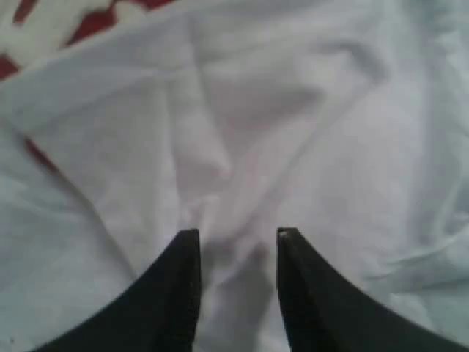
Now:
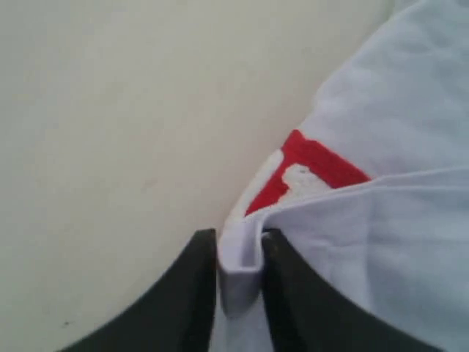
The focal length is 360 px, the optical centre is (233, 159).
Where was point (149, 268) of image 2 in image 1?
out of view
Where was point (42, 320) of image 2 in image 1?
out of view
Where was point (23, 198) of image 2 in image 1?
out of view
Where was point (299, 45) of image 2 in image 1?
out of view
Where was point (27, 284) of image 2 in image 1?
out of view
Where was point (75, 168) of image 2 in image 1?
out of view
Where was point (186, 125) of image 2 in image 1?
out of view
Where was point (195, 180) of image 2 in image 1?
out of view
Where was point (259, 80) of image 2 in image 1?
out of view
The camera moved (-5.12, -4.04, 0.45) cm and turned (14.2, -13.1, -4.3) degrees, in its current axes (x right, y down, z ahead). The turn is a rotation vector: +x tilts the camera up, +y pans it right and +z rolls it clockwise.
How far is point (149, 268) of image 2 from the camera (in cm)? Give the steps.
In image 1: out of view, so can't triangulate
Depth by eye ≈ 19.6 cm
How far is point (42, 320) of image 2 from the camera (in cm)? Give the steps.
In image 1: out of view, so can't triangulate
Depth by eye ≈ 20.9 cm
